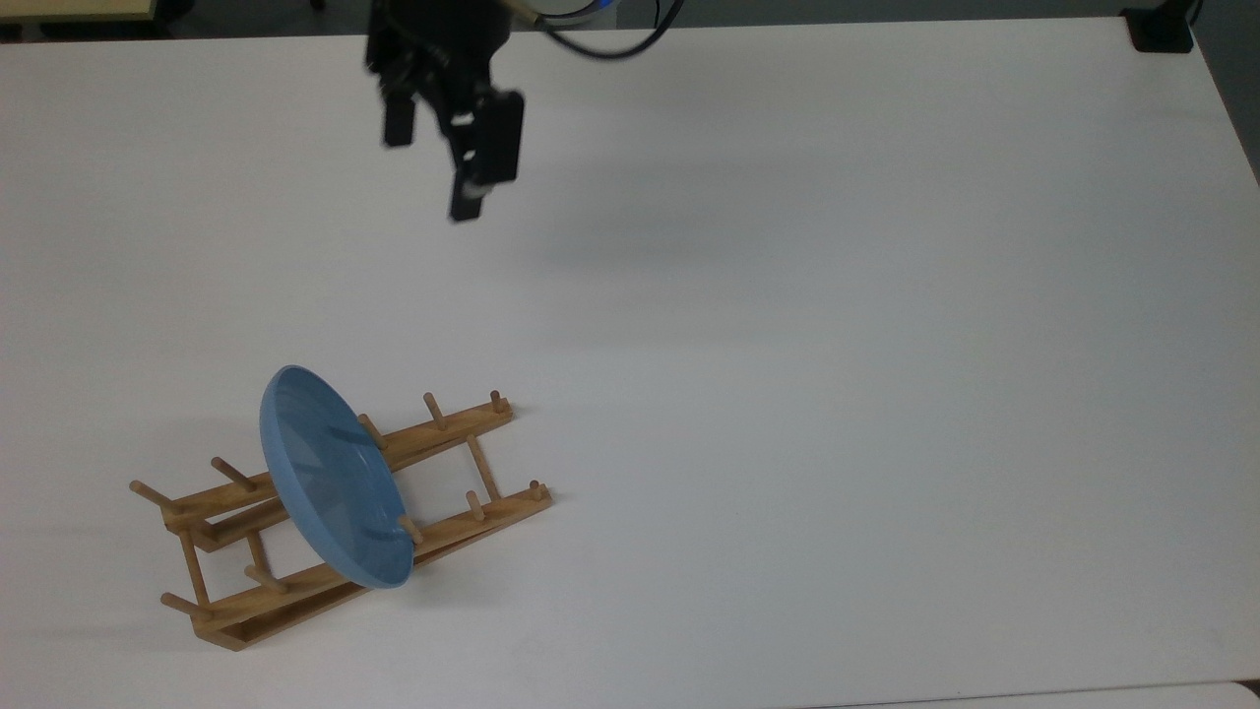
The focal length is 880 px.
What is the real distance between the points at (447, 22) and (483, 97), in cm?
4.6
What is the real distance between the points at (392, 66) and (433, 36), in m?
0.08
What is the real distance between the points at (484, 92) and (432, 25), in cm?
4.6
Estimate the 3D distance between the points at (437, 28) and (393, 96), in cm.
11.6
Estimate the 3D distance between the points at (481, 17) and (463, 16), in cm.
1.1
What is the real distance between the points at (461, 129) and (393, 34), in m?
0.10
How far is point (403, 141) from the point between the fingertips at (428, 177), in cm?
4.3
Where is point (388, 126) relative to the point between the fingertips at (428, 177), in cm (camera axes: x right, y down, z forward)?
-2.9, -3.7, 0.3
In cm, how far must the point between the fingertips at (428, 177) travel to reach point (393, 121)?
4.8
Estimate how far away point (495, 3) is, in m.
0.51
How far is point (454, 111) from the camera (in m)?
0.55
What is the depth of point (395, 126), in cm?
62.1
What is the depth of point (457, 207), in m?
0.58
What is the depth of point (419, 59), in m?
0.55
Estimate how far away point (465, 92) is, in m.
0.53
